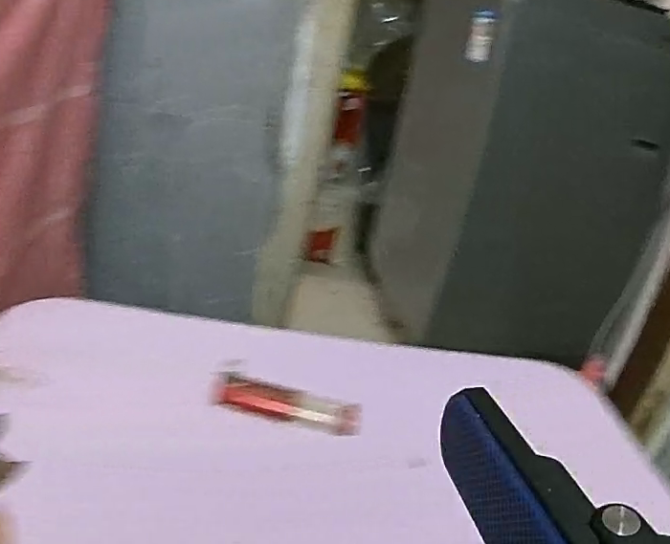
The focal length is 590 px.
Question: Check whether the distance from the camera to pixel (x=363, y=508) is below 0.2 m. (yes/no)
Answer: No.

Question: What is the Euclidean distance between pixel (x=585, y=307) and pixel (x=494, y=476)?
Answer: Around 1.236 m.

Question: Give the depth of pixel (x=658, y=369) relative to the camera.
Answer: Around 0.897 m.

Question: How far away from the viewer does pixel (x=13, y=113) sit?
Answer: Around 0.309 m.

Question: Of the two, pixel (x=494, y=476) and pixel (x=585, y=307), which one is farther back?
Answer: Pixel (x=585, y=307).

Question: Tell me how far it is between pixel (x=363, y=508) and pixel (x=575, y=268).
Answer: Around 1.021 m.

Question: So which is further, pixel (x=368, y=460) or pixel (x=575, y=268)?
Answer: Pixel (x=575, y=268).

